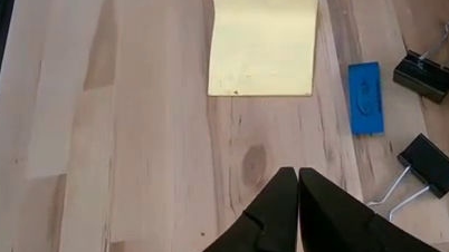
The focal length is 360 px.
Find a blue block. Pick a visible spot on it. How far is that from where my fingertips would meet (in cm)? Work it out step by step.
Where the fingertips would meet: at (301, 181), depth ≈ 10.9 cm
Blue block: at (365, 97), depth ≈ 22.8 cm
Forward = object depth - fingertip depth = 22.8 - 10.9 = 11.9 cm
Right of the fingertips ≈ 5.2 cm
Down from the fingertips ≈ -3.2 cm
Distance = sqrt(forward^2 + right^2 + down^2) = sqrt(11.9^2 + 5.2^2 + (-3.2)^2) = 13.4 cm
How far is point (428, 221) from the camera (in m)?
0.200
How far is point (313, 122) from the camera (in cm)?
23.9
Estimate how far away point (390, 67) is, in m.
0.237
